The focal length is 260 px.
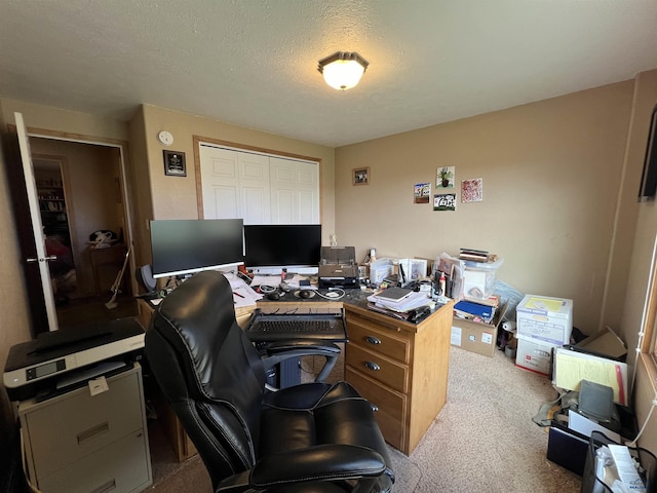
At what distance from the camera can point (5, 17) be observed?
1311 mm

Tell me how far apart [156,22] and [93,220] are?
3.92 m

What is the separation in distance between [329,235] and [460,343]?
2.41 metres

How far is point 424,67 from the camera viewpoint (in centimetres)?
181

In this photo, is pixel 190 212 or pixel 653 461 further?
pixel 190 212

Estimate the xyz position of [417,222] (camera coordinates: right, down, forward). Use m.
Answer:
(1.14, -0.31, 3.32)

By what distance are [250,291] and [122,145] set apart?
245 centimetres

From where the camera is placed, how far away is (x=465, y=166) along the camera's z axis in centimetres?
287

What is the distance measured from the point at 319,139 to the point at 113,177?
3345 millimetres

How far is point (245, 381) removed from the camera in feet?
3.37

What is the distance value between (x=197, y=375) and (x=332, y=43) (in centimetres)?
182

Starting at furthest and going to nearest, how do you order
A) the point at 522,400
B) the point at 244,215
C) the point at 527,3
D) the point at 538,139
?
the point at 244,215 > the point at 538,139 > the point at 522,400 > the point at 527,3

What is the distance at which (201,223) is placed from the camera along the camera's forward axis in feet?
6.05

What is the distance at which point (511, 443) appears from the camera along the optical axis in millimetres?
1586

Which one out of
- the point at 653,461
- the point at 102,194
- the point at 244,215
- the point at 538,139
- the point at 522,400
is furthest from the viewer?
the point at 102,194

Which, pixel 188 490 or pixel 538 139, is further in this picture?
pixel 538 139

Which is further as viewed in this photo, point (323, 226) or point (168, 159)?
point (323, 226)

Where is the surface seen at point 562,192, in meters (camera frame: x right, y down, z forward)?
(2.12, -0.49, 2.35)

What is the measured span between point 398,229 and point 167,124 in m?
2.87

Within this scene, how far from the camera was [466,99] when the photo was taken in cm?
233

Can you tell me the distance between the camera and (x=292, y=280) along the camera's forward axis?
2.15m

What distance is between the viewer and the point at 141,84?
2.04 meters

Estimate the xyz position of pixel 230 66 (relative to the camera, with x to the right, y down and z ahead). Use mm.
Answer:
(-674, -1239, 1783)
